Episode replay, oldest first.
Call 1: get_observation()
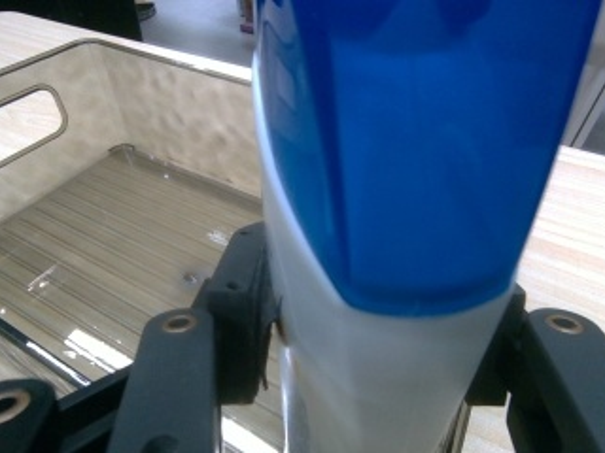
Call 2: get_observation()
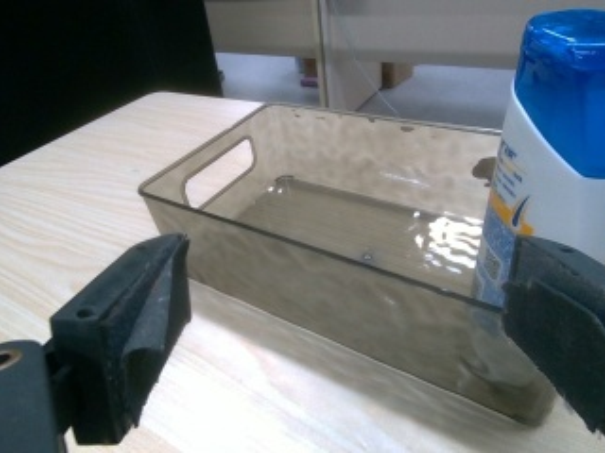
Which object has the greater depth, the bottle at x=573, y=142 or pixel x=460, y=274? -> pixel x=460, y=274
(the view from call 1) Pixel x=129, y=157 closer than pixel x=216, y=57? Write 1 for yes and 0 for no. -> 1
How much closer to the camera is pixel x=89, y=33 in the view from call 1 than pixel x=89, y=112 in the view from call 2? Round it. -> 0.62 m
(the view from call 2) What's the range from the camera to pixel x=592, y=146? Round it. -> 0.12 m
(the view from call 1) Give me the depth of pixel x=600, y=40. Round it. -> 1.16 m
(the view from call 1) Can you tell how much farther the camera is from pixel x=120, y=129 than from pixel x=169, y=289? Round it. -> 0.08 m
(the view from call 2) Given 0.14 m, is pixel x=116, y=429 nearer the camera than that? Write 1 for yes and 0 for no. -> 1
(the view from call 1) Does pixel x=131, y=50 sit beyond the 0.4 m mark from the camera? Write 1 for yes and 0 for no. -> 0
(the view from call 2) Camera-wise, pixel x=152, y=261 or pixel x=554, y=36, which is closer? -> pixel x=152, y=261
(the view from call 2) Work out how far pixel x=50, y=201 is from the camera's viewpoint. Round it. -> 0.43 m
